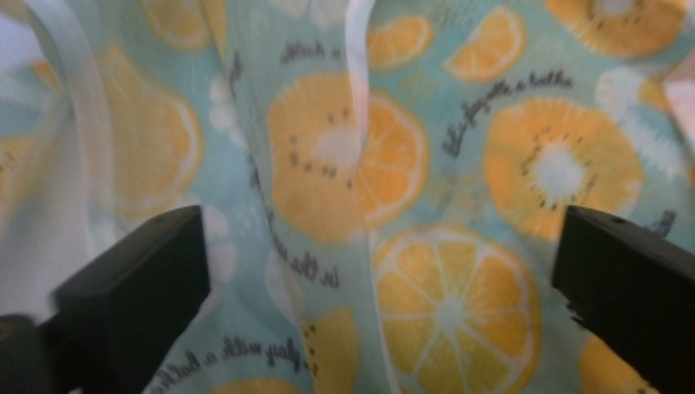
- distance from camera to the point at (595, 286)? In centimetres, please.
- 7.4 centimetres
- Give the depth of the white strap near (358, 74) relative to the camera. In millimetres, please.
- 109 millimetres
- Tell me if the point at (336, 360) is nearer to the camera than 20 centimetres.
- yes
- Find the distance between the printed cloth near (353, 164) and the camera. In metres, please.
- 0.109 metres
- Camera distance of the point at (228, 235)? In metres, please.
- 0.107 metres
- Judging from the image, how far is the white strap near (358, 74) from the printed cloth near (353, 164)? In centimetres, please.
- 2.7 centimetres
